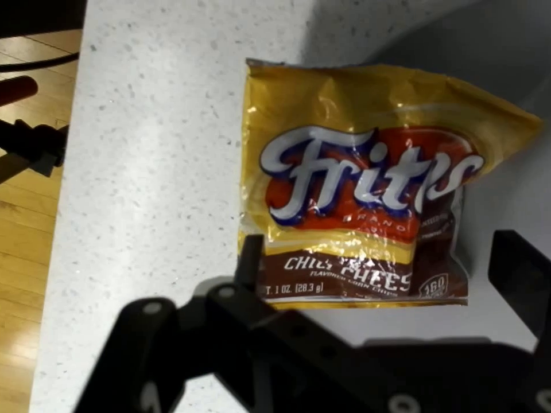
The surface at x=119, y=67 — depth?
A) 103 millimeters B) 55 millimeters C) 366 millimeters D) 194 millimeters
D) 194 millimeters

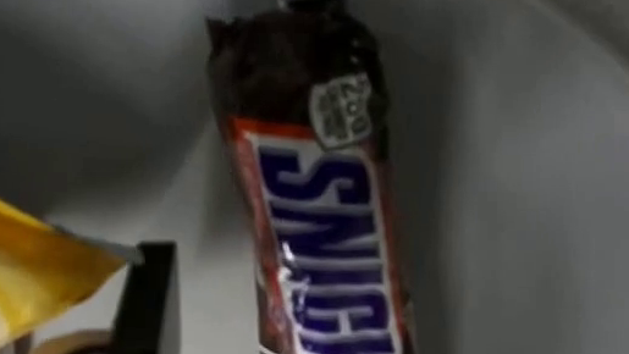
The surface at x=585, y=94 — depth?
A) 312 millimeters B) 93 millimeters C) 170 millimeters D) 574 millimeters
C) 170 millimeters

